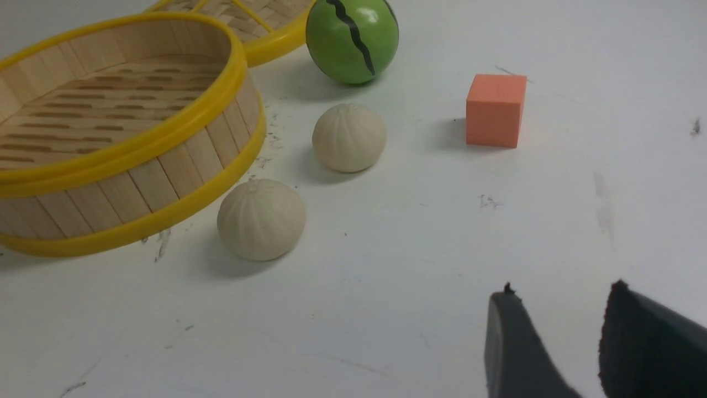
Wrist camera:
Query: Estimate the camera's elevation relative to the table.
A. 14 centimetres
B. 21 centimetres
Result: B.
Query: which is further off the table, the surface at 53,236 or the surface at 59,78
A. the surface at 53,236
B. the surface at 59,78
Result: B.
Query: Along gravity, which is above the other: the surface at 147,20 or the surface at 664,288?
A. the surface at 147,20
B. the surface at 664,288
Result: A.
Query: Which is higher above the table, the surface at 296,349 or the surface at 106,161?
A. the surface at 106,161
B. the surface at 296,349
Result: A.
